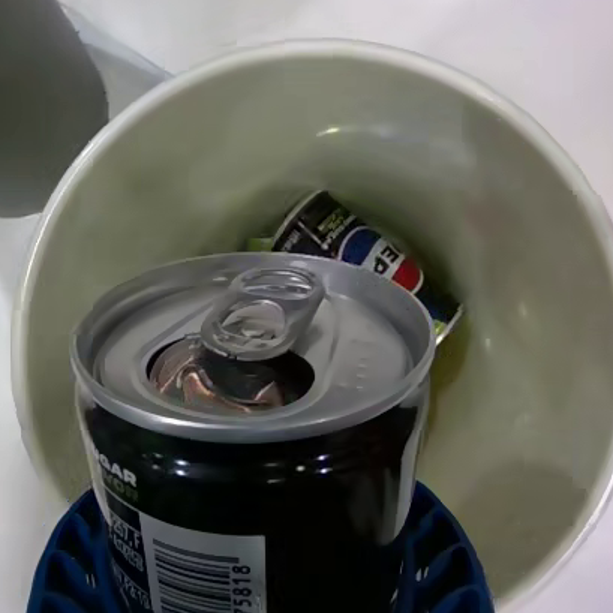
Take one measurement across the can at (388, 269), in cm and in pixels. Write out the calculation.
True size ≈ 10.8 cm
Opposite edges: (286, 219), (460, 305)
Size in the image = sqrt((460 - 286)^2 + (305 - 219)^2) = 194 px
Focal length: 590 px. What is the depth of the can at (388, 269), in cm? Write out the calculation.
Depth = focal length * true size / size in the image = 590 * 10.8 / 194 = 32.8 cm
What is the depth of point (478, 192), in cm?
25.0
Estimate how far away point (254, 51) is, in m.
0.205
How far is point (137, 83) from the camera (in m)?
0.449
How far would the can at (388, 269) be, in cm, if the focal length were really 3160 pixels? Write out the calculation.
Depth = focal length * true size / size in the image = 3160 * 10.8 / 194 = 175.9 cm
